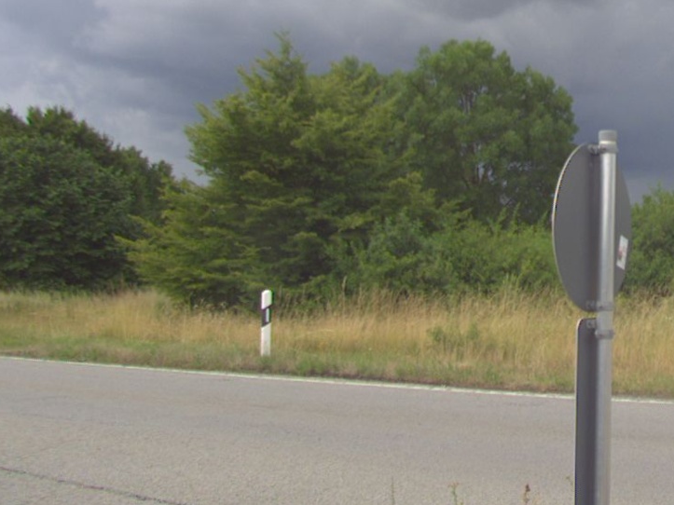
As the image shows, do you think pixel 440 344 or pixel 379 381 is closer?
pixel 379 381

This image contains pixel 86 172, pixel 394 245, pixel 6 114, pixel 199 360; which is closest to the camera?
pixel 199 360

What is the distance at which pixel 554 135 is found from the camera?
27272 millimetres

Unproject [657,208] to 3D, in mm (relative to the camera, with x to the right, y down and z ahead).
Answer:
(7648, -1022, 21404)

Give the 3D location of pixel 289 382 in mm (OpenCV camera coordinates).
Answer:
(-539, 1566, 11991)

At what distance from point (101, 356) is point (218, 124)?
884 centimetres

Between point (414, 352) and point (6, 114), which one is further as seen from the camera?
point (6, 114)

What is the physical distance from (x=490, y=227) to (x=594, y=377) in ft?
49.5

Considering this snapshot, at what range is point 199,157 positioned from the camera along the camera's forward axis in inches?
918

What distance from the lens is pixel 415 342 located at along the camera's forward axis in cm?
1475

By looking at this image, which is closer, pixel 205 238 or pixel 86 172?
pixel 205 238

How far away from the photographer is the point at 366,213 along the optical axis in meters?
22.5

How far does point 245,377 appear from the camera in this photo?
12.8m

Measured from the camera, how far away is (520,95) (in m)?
27.5

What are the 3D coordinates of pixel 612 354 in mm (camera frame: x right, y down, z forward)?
(3888, 1438, 12851)

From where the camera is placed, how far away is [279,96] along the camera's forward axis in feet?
76.3

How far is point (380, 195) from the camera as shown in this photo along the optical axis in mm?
24227

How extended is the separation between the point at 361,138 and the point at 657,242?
7552mm

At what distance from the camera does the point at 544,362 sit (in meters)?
13.0

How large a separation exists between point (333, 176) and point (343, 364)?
35.5 ft

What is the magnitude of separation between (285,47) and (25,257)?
16.7m

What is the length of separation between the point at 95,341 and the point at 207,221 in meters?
6.55

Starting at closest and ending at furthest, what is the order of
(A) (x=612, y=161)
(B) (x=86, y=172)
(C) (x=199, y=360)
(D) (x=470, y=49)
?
(A) (x=612, y=161) → (C) (x=199, y=360) → (D) (x=470, y=49) → (B) (x=86, y=172)
